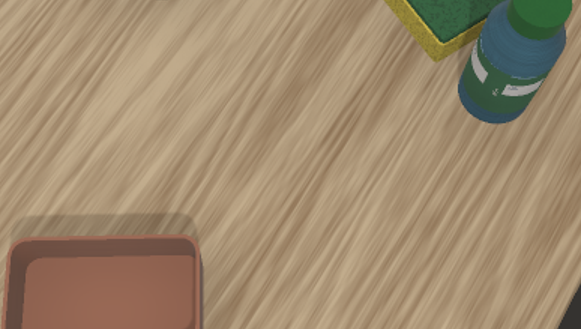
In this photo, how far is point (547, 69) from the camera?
49.5cm

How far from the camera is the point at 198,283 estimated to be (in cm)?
47.5

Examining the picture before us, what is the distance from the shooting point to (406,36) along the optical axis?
1.880 ft

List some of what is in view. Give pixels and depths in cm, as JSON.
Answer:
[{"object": "tray", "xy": [104, 304], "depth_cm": 50.3}, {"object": "bottle", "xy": [515, 50], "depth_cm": 48.0}]

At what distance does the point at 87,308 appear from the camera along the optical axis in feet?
1.646

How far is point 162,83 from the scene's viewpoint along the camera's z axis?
55.6 centimetres

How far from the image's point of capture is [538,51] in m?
0.478

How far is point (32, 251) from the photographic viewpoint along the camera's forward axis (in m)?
0.498

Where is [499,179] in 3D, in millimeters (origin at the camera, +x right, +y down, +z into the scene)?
(122, 9, 541)

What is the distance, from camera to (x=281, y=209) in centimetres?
52.9

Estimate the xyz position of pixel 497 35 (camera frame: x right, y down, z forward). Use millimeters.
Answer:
(109, -68, 485)
